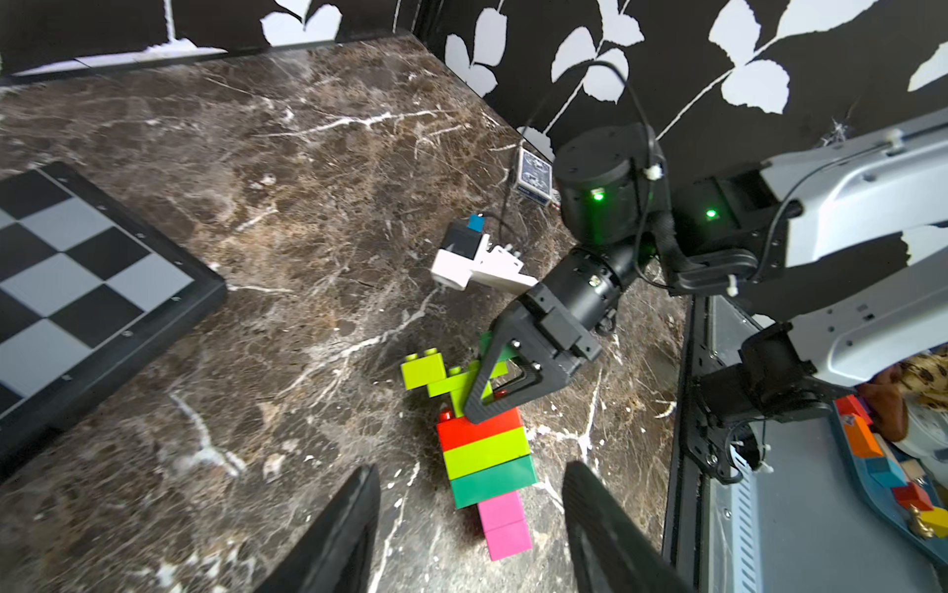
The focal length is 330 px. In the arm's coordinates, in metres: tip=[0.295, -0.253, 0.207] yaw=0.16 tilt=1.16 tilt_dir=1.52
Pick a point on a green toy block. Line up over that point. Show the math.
Green toy block: at (498, 480)
Where the gripper would land: (353, 522)
Offset right in the image ≈ 0.094 m
Offset up in the image ≈ 0.023 m
Image right, in the arm's axes = (cos(yaw), sin(yaw)) = (cos(0.16), sin(0.16)) = (0.987, 0.159)
Image up, in the arm's axes = (-sin(yaw), cos(yaw)) = (-0.159, 0.987)
Move = offset right · image right + offset up · image up = 0.094 · (0.987, 0.159) + 0.023 · (-0.159, 0.987) = (0.089, 0.038) m
Goal = tip + move = (0.295, -0.253) + (0.089, 0.038) = (0.384, -0.215) m
Distance to move = √(0.089² + 0.038²) = 0.097 m
Already lined up (within 0.02 m)? 0.097 ≥ 0.02, so no
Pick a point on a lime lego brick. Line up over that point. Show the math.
Lime lego brick: at (501, 447)
Where the gripper would land: (353, 522)
Offset right in the image ≈ 0.094 m
Offset up in the image ≈ 0.043 m
Image right, in the arm's axes = (cos(yaw), sin(yaw)) = (cos(0.16), sin(0.16)) = (0.987, 0.159)
Image up, in the arm's axes = (-sin(yaw), cos(yaw)) = (-0.159, 0.987)
Move = offset right · image right + offset up · image up = 0.094 · (0.987, 0.159) + 0.043 · (-0.159, 0.987) = (0.086, 0.057) m
Goal = tip + move = (0.295, -0.253) + (0.086, 0.057) = (0.381, -0.196) m
Distance to move = √(0.086² + 0.057²) = 0.103 m
Already lined up (within 0.02 m)? 0.103 ≥ 0.02, so no
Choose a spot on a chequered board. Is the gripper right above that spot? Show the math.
Chequered board: at (90, 276)
Where the gripper would land: (353, 522)
Offset right in the image ≈ -0.195 m
Offset up in the image ≈ 0.118 m
Image right, in the arm's axes = (cos(yaw), sin(yaw)) = (cos(0.16), sin(0.16)) = (0.987, 0.159)
Image up, in the arm's axes = (-sin(yaw), cos(yaw)) = (-0.159, 0.987)
Move = offset right · image right + offset up · image up = -0.195 · (0.987, 0.159) + 0.118 · (-0.159, 0.987) = (-0.211, 0.085) m
Goal = tip + move = (0.295, -0.253) + (-0.211, 0.085) = (0.084, -0.168) m
Distance to move = √((-0.211)² + 0.085²) = 0.227 m
Lined up (within 0.02 m)? 0.227 ≥ 0.02, so no
